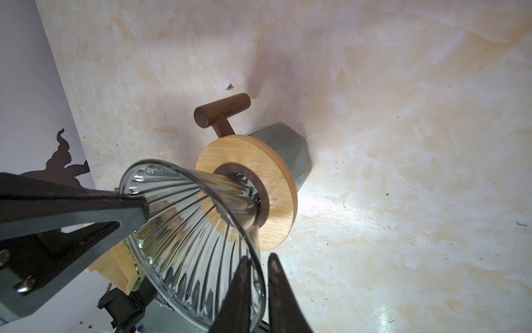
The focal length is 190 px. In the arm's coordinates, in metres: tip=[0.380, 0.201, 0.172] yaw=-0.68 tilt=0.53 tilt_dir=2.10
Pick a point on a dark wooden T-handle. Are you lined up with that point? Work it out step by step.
Dark wooden T-handle: pixel (211, 115)
Where the gripper would land: (291, 209)
Gap right in the image ≈ -0.086 m
Gap up in the image ≈ 0.062 m
Image right, in the arm's axes = (cos(yaw), sin(yaw)) = (cos(-0.68), sin(-0.68)) = (0.778, -0.629)
Image up, in the arm's axes = (-sin(yaw), cos(yaw)) = (0.629, 0.778)
Move = gap right × image right + gap up × image up = -0.086 × (0.778, -0.629) + 0.062 × (0.629, 0.778) = (-0.028, 0.102) m
New position = tip + move = (0.380, 0.201) + (-0.028, 0.102) = (0.352, 0.303) m
Distance to move = √((-0.028)² + 0.102²) = 0.106 m
Lined up (within 0.02 m)? 0.106 ≥ 0.02, so no
